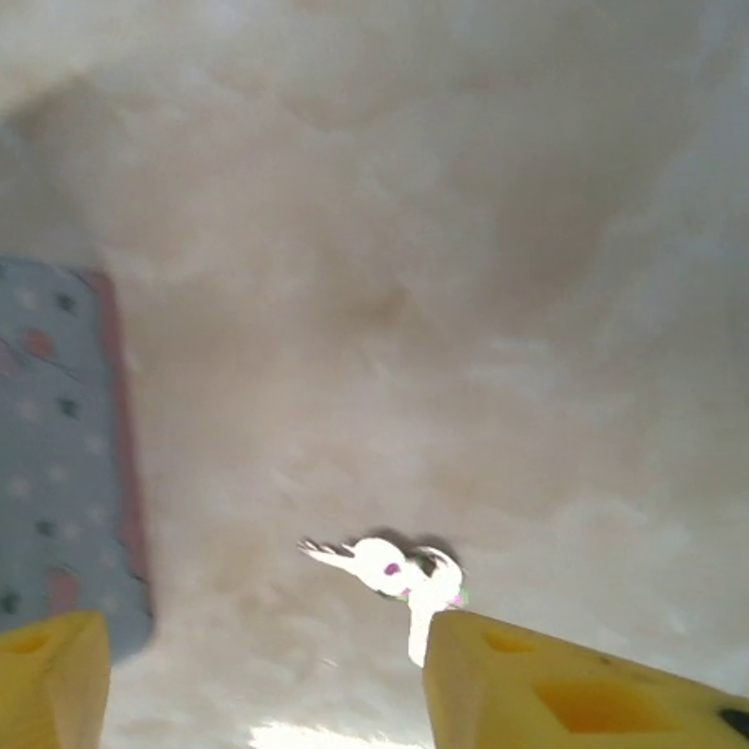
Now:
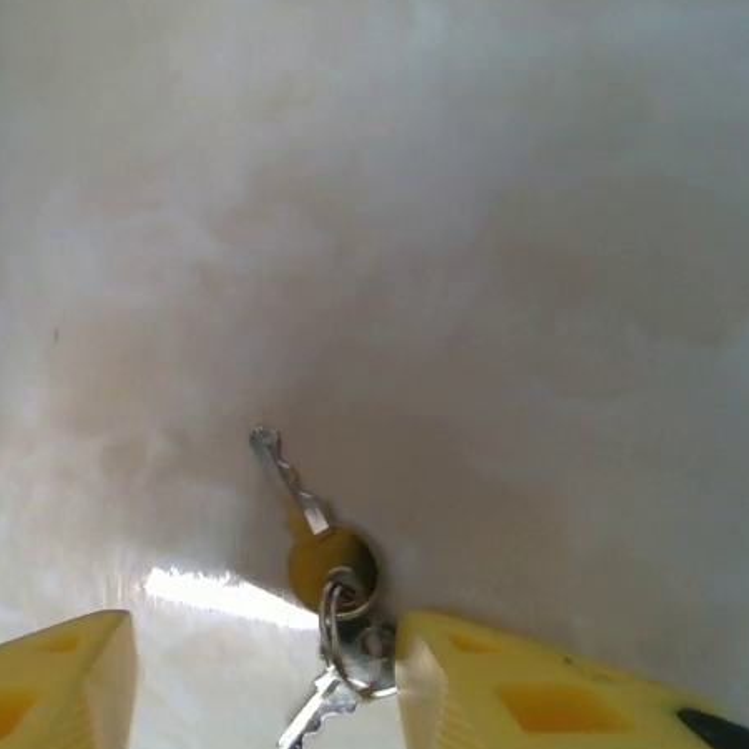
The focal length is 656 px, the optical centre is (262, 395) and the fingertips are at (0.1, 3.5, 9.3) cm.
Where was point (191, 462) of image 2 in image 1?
[297, 601]
